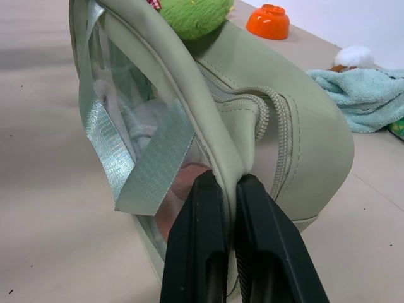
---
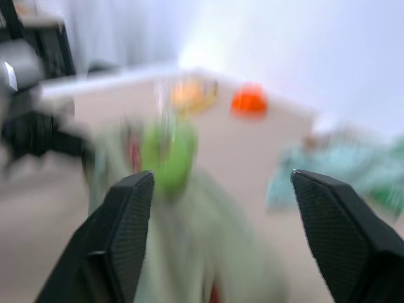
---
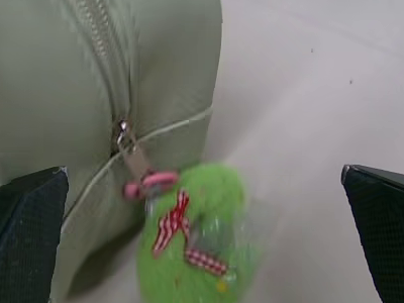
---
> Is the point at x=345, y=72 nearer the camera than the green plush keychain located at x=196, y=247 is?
no
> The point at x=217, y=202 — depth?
155 millimetres
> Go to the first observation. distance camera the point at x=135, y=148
191 millimetres
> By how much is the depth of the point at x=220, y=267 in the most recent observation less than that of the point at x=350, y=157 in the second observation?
257 millimetres
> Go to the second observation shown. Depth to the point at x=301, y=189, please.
97 millimetres
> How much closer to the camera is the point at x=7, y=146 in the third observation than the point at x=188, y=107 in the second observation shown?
568 millimetres
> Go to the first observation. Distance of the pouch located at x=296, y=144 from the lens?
96 millimetres
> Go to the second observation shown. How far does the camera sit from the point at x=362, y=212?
67 millimetres
